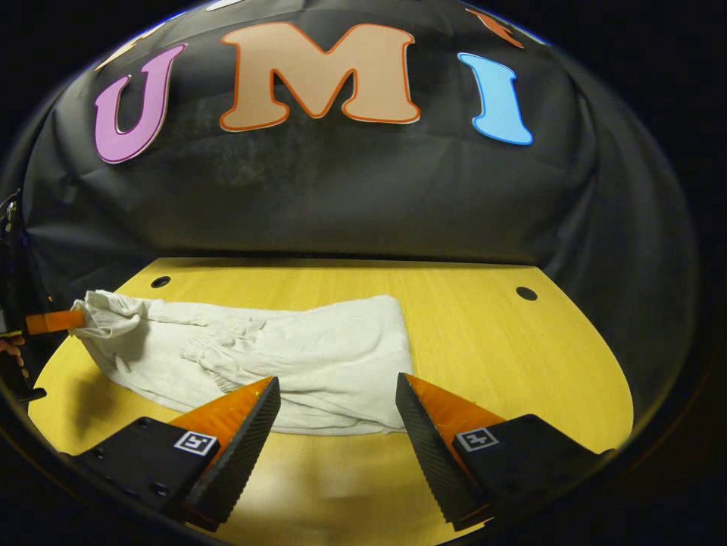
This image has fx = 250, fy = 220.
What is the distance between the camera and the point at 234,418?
Approx. 0.082 m.
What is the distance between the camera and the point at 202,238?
Approx. 0.487 m.
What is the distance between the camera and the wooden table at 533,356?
Approx. 0.313 m.
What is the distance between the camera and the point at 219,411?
Approx. 0.086 m.
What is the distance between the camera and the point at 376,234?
Approx. 0.526 m.
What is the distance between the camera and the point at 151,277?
Approx. 0.488 m.
